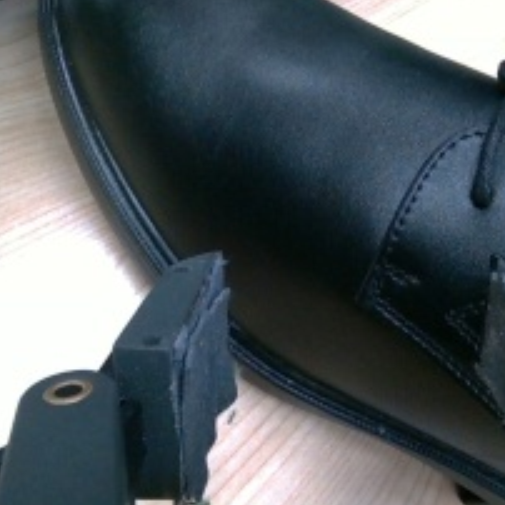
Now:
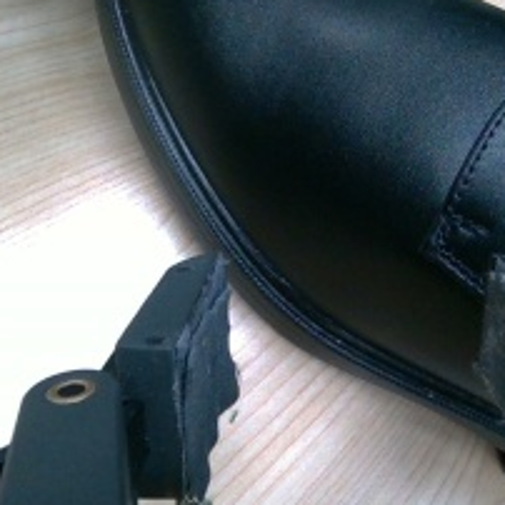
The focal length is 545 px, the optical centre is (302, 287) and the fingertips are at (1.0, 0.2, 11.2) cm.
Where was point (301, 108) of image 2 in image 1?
[240, 159]
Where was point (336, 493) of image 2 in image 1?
out of view
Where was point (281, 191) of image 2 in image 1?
[226, 237]
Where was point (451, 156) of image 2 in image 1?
[383, 207]
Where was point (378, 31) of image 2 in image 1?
[314, 83]
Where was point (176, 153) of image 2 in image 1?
[123, 201]
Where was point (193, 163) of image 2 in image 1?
[141, 211]
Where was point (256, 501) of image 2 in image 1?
out of view
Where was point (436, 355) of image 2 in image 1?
[382, 395]
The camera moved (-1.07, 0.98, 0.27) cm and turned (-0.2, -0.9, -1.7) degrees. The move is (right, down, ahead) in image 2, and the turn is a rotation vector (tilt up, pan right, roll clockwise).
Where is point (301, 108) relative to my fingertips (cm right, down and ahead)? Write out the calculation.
In image 1: (240, 159)
Lens distortion: small
Corrected for the turn = (240, 159) rotated by (0.2, 0.9, 1.7) degrees = (252, 156)
Parallax in x = 252 - 301 = -49 px
Pixels from centre = 252 - 302 = -50 px
Depth = (focal length * move right - pixels from centre * move ahead) / parallax = (545 * (-1.07) - (-50) * 0.27) / (-49) = (-583.15 - (-13.5)) / (-49) = -569.65 / (-49) = 11.6 cm
Right of the camera = (x - centre x) * depth / focal length = (301 - 302) * 11.6 / 545 = 0.0 cm
Down from the camera = (y - centre y) * depth / focal length = (108 - 287) * 11.6 / 545 = -3.8 cm
From the fingertips = (right, down, depth) - fingertips = (0.0, -3.8, 11.6) - (1.0, 0.2, 11.2) = (-1.0, -4.0, 0.4) cm
If I closed now, would that point be between the fingertips? no
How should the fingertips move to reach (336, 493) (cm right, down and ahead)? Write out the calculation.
In image 1: out of view, so can't triangulate
Depth: about 15.4 cm
Right of the camera = (x - centre x) * depth / focal length = (336 - 302) * 15.4 / 545 = 1.0 cm
Down from the camera = (y - centre y) * depth / focal length = (493 - 287) * 15.4 / 545 = 5.8 cm
From the fingertips = (right, down, depth) - fingertips = (1.0, 5.8, 15.4) - (1.0, 0.2, 11.2) = (0.0, 5.6, 4.2) cm
If I closed now, would that point be between the fingertips? no
